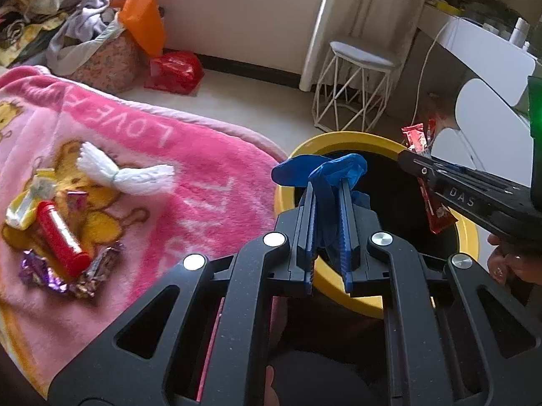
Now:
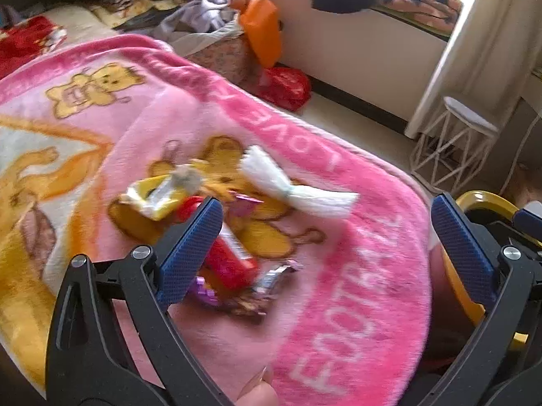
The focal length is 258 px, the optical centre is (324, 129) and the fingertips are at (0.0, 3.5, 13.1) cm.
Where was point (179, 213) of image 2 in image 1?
[37, 219]
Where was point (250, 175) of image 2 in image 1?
[87, 170]
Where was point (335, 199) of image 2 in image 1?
[143, 175]
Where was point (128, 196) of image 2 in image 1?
[7, 216]
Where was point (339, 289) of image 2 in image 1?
[162, 265]
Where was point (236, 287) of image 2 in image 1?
[73, 274]
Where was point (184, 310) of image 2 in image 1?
[48, 302]
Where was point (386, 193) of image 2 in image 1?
[217, 157]
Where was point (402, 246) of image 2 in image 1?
[232, 211]
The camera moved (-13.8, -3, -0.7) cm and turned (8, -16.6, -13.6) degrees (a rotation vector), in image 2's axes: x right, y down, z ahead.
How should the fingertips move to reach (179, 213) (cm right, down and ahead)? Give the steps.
In image 1: (37, 219)
Lens distortion: too large to triangulate
Estimated depth ≈ 20.3 cm
Right of the camera ≈ -13.5 cm
Down from the camera ≈ 7.7 cm
From the fingertips = (right, down, depth) − fingertips = (-13.5, 7.7, 20.3) − (0.0, 3.5, 13.1) = (-13.5, 4.2, 7.2) cm
Would the fingertips close on that exact spot? no
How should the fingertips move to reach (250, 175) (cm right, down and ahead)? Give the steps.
In image 1: (87, 170)
Lens distortion: too large to triangulate
Estimated depth ≈ 27.7 cm
Right of the camera ≈ -8.2 cm
Down from the camera ≈ 5.1 cm
From the fingertips = (right, down, depth) − fingertips = (-8.2, 5.1, 27.7) − (0.0, 3.5, 13.1) = (-8.2, 1.6, 14.6) cm
Would the fingertips close on that exact spot? no
